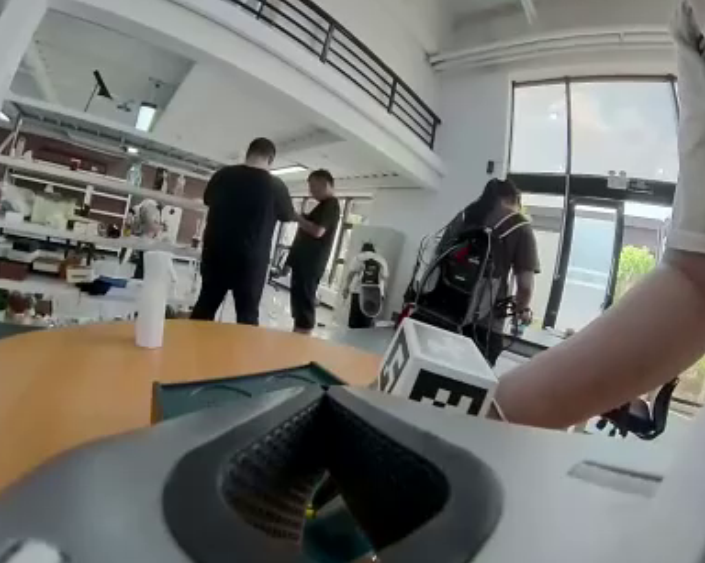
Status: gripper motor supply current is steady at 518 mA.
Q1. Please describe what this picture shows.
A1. The picture shows a bright, high-ceilinged indoor workspace seen from behind a gripper, with several people standing beyond a rounded orange-brown table and someone's arm reaching in from the right.

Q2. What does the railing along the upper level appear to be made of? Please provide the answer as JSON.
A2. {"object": "railing", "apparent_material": "metal"}

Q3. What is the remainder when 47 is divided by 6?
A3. The remainder is 5.

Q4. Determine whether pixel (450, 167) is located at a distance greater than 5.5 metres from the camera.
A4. no

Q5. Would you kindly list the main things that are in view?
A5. In view are several people, a table, a white cylindrical object, a cube with black-and-white markings, backpacks, cluttered shelves, a railing and large windows.

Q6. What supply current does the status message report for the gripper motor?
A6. The reported gripper motor supply current is 518 mA.

